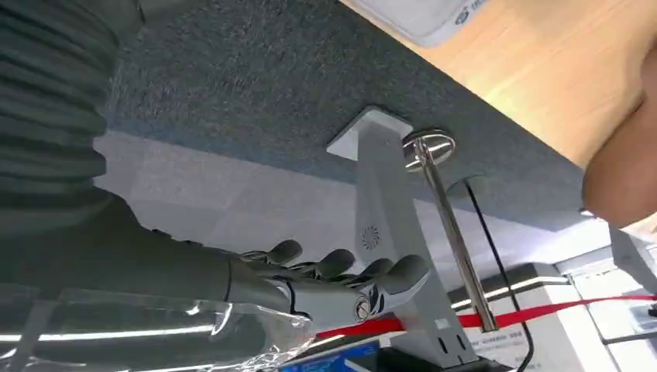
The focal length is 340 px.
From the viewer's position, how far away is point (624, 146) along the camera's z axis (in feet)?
1.373

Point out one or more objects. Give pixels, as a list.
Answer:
- grey kiosk stand (388, 233)
- chrome barrier post (449, 225)
- sensor (427, 15)

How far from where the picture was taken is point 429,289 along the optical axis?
115.1cm

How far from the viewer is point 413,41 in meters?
0.222
